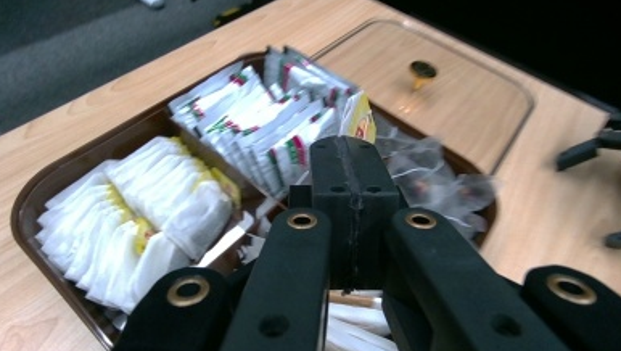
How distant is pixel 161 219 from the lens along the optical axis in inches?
9.71

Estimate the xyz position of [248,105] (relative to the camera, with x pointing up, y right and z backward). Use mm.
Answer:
(60, -53, -301)

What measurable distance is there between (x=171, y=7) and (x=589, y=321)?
6.606 feet

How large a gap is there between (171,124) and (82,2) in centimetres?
185.5

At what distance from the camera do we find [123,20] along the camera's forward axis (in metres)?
1.623

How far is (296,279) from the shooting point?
0.061 meters

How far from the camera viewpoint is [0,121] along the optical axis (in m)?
1.202

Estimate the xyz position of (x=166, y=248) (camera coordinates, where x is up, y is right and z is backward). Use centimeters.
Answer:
(-5.0, -9.9, -24.1)

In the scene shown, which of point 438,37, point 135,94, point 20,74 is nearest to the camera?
point 135,94

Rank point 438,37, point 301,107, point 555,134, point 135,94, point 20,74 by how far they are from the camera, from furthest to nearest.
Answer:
point 20,74
point 438,37
point 555,134
point 135,94
point 301,107

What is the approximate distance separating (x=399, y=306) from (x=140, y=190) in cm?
22.4

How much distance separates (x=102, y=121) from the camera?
344 mm

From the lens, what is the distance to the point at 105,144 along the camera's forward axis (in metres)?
0.259

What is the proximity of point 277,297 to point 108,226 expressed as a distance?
0.730 feet

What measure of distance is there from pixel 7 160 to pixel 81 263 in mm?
165

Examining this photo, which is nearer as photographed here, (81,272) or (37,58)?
(81,272)

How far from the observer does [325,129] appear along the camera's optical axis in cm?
28.0

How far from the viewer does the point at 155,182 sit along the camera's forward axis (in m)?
0.259

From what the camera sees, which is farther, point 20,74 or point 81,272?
point 20,74

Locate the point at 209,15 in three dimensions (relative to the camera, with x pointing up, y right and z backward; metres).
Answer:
(0.787, -0.494, -1.716)

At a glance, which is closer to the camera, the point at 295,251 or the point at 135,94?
the point at 295,251

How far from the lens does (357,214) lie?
9.0cm

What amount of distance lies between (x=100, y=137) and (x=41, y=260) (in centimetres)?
9.4
